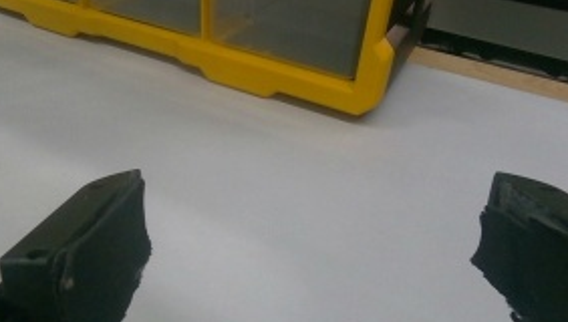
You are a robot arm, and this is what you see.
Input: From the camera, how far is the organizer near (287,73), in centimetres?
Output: The camera is 29.7 centimetres from the organizer near (287,73).
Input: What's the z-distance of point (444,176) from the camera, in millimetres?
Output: Looks like 260 millimetres.
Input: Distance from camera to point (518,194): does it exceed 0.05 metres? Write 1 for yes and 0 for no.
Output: 1
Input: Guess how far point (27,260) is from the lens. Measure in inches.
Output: About 2.4 inches from the camera.
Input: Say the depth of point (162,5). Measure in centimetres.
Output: Somewhere near 32.8 centimetres.
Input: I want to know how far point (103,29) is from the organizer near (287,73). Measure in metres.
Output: 0.167 metres or so.
